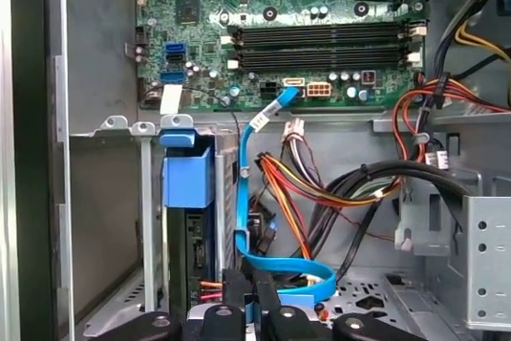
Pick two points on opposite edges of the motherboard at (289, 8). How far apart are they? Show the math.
Actual span: about 24.4 cm
Opposite edges: (138, 8), (427, 8)
Apparent span = 427 - 138 = 289 px
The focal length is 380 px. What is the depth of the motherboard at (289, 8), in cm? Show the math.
Depth = focal length * actual span / apparent span = 380 * 24.4 / 289 = 32.1 cm
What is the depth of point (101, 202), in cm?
27.9
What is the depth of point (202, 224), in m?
0.20
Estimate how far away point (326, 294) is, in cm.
16.6
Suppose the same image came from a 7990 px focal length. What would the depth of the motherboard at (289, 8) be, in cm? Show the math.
Depth = focal length * actual span / apparent span = 7990 * 24.4 / 289 = 674.6 cm
